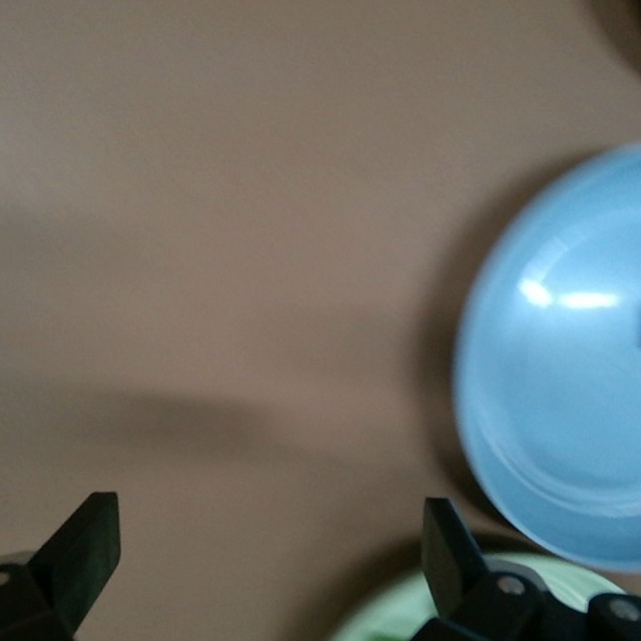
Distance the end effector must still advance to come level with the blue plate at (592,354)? Roughly 9.1 cm ahead of the tips.
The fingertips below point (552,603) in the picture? No.
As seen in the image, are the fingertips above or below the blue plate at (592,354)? In the image, the fingertips are below the blue plate at (592,354).
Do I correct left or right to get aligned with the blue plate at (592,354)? Right, as far as I can tell.
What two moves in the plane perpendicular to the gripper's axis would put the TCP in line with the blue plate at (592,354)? You'd move 15.0 cm to the right and 4.1 cm up.
